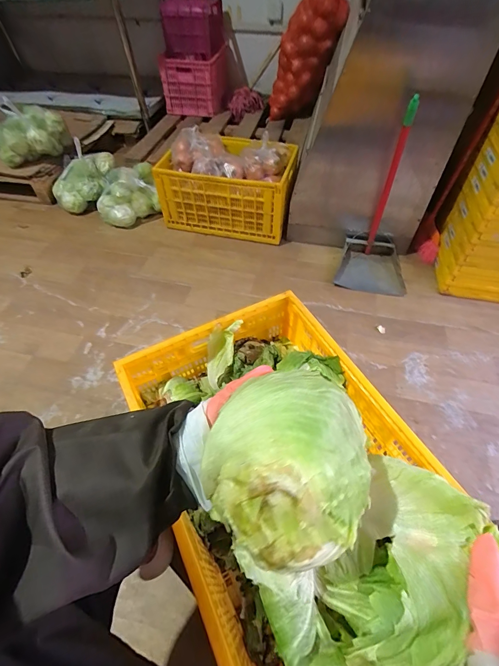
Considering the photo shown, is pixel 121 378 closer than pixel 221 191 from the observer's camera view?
Yes

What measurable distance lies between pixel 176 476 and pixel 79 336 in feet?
3.758

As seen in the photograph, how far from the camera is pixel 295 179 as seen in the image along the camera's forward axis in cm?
141.7

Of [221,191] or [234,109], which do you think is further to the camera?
[234,109]

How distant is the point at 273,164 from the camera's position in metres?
1.436

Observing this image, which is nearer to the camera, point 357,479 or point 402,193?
point 357,479

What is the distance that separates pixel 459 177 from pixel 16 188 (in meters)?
2.646

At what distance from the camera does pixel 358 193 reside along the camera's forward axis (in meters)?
1.403

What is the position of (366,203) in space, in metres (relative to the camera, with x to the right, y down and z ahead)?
(0.500, -0.555, 1.430)

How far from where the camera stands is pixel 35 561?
227 millimetres

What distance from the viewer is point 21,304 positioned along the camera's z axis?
4.858ft

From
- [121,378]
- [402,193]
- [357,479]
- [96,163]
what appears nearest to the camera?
[357,479]

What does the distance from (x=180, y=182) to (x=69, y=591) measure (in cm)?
158.5

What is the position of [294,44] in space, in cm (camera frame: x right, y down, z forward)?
(23.5, -152.0, 175.4)

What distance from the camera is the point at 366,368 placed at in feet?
3.613

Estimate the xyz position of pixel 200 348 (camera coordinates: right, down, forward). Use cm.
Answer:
(-10.0, 3.2, 68.5)

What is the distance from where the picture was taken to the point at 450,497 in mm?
240

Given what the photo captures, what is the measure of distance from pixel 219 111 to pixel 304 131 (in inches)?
34.97

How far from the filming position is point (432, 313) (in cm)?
124.0

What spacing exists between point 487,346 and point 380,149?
79.7 cm

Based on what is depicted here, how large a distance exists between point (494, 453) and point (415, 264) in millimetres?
779

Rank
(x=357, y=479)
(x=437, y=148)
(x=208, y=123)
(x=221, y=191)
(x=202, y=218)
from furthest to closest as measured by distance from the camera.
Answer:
1. (x=208, y=123)
2. (x=202, y=218)
3. (x=221, y=191)
4. (x=437, y=148)
5. (x=357, y=479)

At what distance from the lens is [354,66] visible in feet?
3.232
